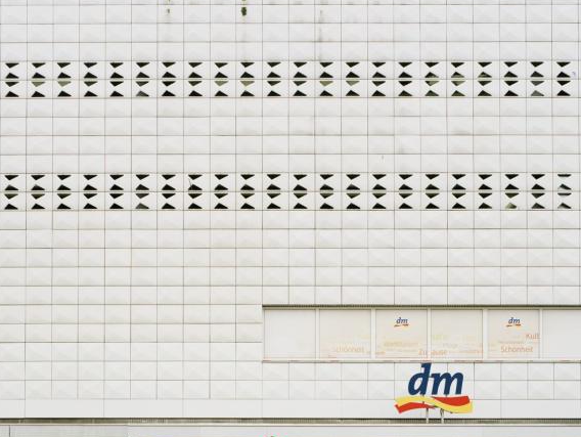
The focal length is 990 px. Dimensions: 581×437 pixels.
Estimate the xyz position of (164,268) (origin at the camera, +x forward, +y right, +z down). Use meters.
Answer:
(23.26, -2.99, 1.19)

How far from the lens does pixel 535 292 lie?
925 inches

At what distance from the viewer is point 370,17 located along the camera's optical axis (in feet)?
79.5

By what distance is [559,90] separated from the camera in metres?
24.2

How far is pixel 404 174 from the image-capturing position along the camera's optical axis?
23795 mm

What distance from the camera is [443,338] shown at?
76.7 ft

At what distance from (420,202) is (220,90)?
5.48 m

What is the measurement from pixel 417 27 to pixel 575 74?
3921mm

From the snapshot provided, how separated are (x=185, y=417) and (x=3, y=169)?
734 centimetres

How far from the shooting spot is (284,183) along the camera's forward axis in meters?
23.7

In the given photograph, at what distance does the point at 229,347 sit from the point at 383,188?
5236 mm

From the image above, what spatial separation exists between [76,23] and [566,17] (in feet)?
38.6

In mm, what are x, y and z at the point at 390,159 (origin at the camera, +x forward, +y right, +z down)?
(23816, 2362, -1398)

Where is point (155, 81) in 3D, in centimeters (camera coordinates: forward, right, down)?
(2387, -324, -328)

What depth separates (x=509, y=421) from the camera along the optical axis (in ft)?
75.8

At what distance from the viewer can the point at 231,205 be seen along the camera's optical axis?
2355 cm

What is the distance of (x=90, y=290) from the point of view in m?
23.1

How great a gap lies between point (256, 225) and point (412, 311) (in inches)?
166
